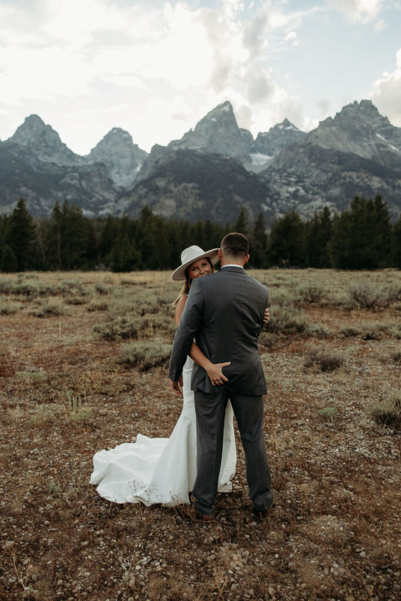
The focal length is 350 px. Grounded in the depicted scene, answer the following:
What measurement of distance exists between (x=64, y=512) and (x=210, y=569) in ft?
5.47

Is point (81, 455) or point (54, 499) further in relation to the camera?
point (81, 455)

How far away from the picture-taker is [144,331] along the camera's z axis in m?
10.8

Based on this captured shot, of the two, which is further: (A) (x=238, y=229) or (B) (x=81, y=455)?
(A) (x=238, y=229)

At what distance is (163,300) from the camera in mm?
15719

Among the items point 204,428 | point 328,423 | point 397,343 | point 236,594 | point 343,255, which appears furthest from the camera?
point 343,255

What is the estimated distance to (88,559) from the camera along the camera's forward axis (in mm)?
2984

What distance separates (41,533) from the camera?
330 cm

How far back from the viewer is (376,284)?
20516 millimetres

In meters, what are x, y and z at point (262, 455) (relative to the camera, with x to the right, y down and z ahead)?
(0.58, 1.47, 3.32)

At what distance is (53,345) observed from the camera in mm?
9781

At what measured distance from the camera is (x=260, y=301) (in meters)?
3.23

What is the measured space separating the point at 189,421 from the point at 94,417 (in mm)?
2922

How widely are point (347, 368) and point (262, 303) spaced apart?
5.46 metres

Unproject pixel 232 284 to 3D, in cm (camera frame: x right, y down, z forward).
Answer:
(28, -14, 307)

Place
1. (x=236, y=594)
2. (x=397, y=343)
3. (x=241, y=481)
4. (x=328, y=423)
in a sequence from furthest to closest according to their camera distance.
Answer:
1. (x=397, y=343)
2. (x=328, y=423)
3. (x=241, y=481)
4. (x=236, y=594)

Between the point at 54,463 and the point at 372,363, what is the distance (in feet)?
22.7

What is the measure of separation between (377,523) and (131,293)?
632 inches

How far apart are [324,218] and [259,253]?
11.3 meters

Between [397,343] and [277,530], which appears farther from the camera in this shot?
[397,343]

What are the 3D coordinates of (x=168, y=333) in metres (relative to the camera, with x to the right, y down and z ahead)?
(-0.99, 1.03, 10.89)

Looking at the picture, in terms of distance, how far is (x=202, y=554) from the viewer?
9.98 feet

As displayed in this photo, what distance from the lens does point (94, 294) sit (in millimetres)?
18203
